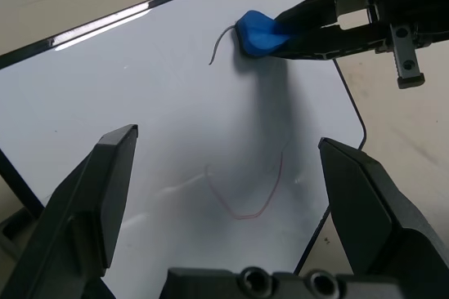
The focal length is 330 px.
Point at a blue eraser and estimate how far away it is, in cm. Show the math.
Location: (262, 35)
Endpoints: (243, 16), (274, 51)
Size in pixels = √((274 − 243)² + (51 − 16)²) = 47 px
Real size ≈ 3.1 cm
Distance = focal length × real size / size in pixels = 330 × 3.1 / 47 = 21.8 cm
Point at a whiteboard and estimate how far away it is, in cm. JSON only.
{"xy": [231, 129], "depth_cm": 19.6}
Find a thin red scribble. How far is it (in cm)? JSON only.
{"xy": [222, 201], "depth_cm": 18.6}
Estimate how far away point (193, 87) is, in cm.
17.7
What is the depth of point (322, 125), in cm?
26.9
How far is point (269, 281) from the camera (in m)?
0.059
